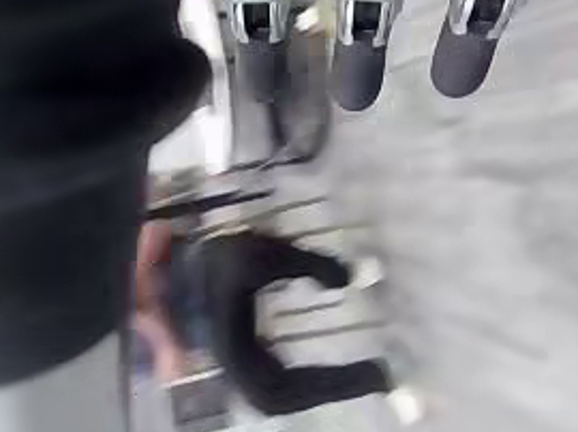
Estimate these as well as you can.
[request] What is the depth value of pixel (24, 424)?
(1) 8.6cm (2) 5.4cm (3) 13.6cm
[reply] 1
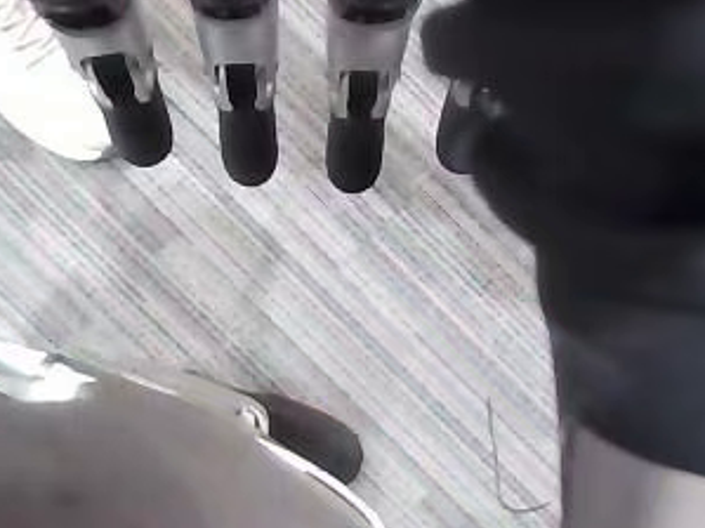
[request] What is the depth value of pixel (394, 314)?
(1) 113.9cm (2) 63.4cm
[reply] 2
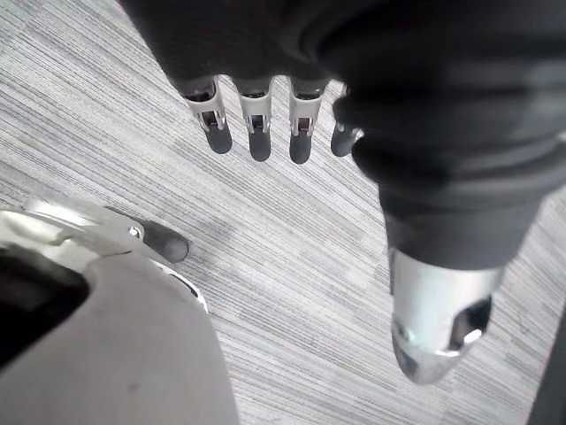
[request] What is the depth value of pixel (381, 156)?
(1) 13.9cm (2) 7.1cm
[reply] 2
